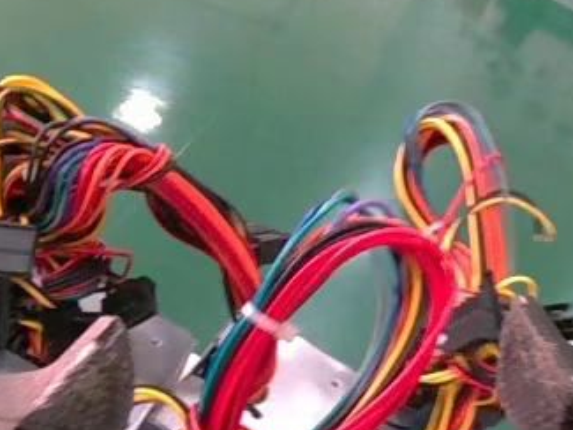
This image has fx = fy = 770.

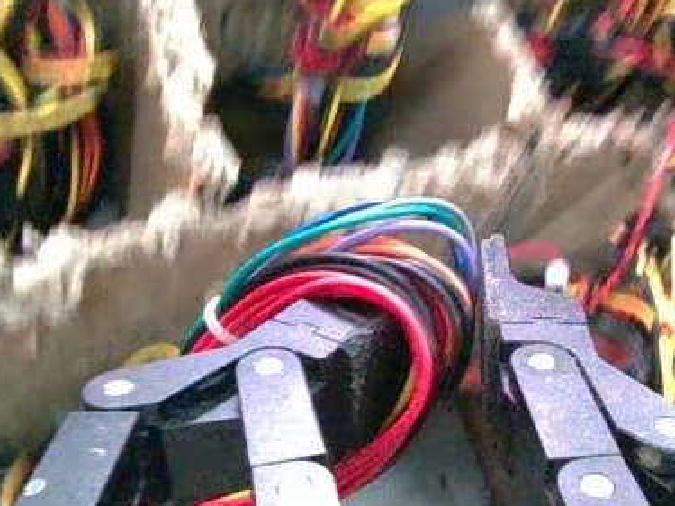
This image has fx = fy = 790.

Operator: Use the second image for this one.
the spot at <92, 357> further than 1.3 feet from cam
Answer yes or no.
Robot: No.
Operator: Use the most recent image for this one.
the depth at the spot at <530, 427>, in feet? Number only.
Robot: 0.3
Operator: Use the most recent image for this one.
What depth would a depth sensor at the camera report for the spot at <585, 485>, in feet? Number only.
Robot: 0.3
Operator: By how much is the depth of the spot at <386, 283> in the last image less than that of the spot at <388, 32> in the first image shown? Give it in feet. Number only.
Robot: 10.1
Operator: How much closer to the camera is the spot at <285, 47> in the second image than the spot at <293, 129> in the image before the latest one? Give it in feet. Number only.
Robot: 7.1
